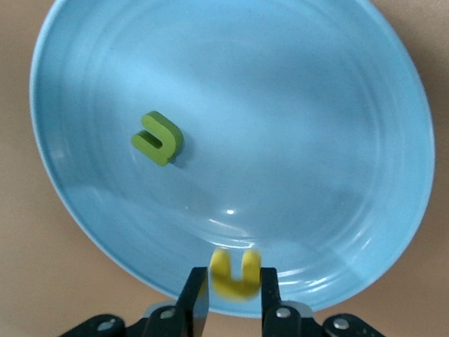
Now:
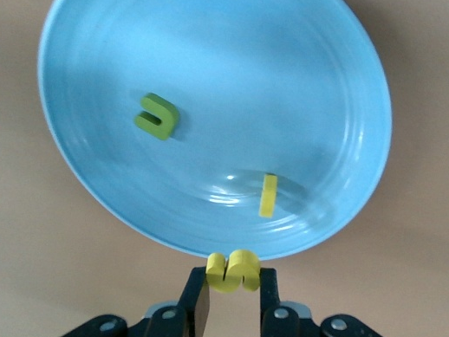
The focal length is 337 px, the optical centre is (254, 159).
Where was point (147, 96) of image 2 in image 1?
[150, 114]
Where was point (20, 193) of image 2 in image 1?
out of view
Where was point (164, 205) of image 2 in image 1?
[152, 238]
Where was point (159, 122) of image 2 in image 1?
[159, 145]
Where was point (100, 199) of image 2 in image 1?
[81, 223]
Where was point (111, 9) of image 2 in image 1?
[122, 12]
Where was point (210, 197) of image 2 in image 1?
[204, 236]
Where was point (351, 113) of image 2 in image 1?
[382, 162]
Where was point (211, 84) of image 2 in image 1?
[224, 109]
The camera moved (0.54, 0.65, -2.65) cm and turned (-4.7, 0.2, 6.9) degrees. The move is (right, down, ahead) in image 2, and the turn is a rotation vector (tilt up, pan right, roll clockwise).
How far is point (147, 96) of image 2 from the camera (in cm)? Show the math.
Same point in image 1: (150, 114)
Lens distortion: small
With the camera's turn undone = (150, 114) rotated by (4.7, -0.2, -6.9) degrees = (141, 99)
Parallax in x = 141 - 147 = -6 px, too small to triangulate
Estimated depth ~ 19.8 cm
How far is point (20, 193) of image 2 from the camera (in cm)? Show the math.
Same point in image 1: out of view, so can't triangulate
Estimated depth ~ 27.3 cm
